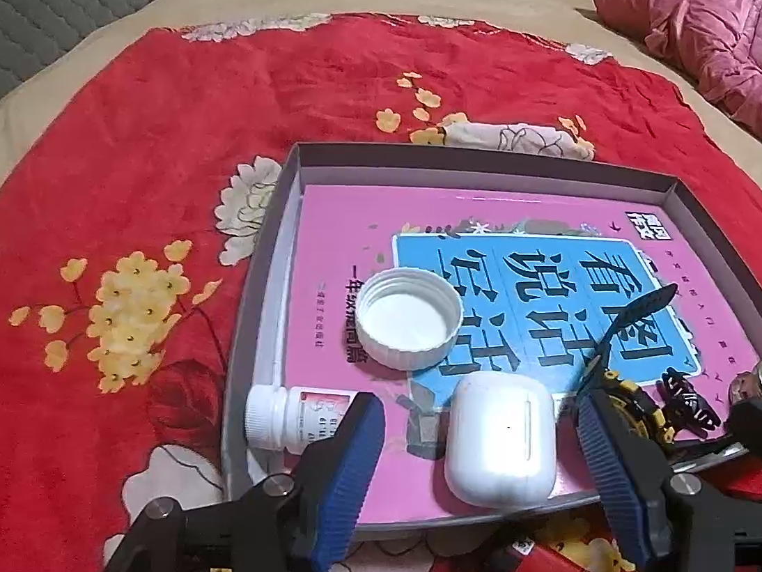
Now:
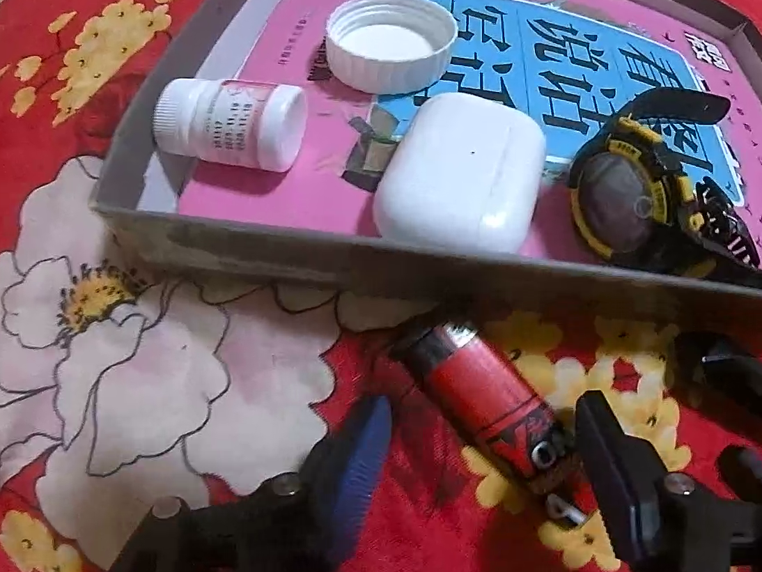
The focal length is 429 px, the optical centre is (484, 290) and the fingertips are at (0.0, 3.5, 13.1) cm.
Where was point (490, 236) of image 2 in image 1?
[534, 487]
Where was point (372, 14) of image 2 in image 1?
[384, 289]
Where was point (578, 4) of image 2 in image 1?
[538, 220]
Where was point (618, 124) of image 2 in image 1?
[604, 375]
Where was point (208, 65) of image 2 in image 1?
[259, 355]
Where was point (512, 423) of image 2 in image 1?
out of view
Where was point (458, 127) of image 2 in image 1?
[492, 408]
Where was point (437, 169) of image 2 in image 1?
[486, 448]
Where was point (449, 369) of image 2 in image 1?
out of view
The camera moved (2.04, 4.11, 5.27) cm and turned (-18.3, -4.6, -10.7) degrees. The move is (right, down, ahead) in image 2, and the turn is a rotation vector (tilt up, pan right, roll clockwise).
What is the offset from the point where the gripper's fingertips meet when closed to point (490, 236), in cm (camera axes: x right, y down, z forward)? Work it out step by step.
Same point in image 1: (534, 487)
Lens distortion: too large to triangulate
Estimated depth: about 11.1 cm
Right of the camera = (x - centre x) * depth / focal length = (490 - 484) * 11.1 / 429 = 0.2 cm
Down from the camera = (y - centre y) * depth / focal length = (236 - 290) * 11.1 / 429 = -1.4 cm
Offset = (right, down, depth) - fingertips = (0.2, -1.4, 11.1) - (0.0, 3.5, 13.1) = (0.2, -4.9, -2.0) cm
Would the fingertips close on that exact spot? no
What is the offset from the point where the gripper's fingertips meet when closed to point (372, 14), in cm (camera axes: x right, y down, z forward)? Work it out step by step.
Same point in image 1: (384, 289)
Lens distortion: too large to triangulate
Estimated depth: about 14.4 cm
Right of the camera: about -4.6 cm
Down from the camera: about -11.3 cm
Offset = (right, down, depth) - fingertips = (-4.6, -11.3, 14.4) - (0.0, 3.5, 13.1) = (-4.6, -14.8, 1.3) cm
Would the fingertips close on that exact spot? no
